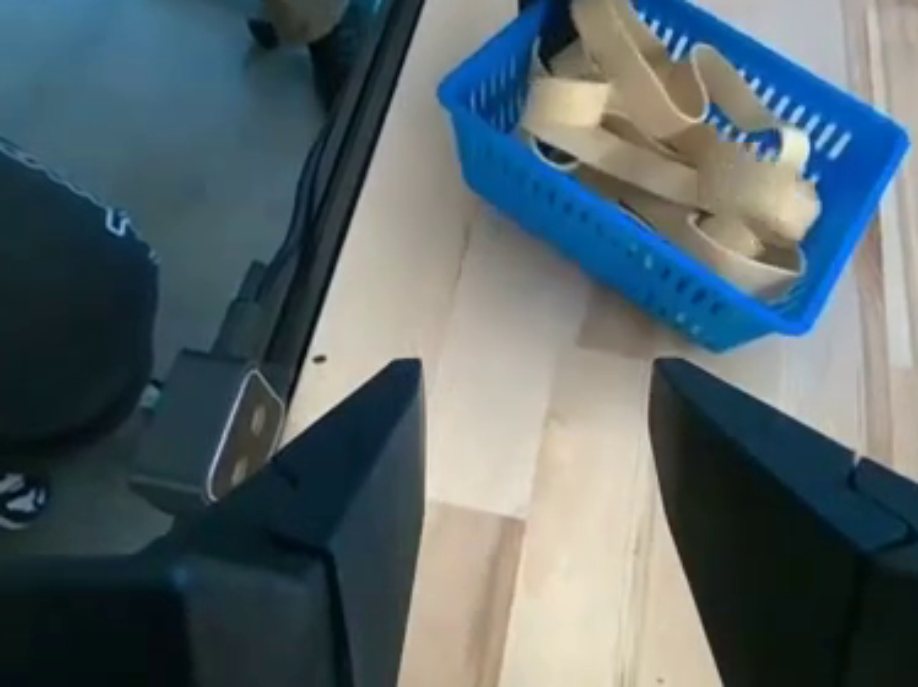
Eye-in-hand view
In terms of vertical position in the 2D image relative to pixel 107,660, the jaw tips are further up.
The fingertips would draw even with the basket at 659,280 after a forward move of 178 mm.
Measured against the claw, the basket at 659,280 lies right.
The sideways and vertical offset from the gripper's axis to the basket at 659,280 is 56 mm right and 59 mm down.
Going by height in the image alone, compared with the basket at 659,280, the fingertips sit lower.
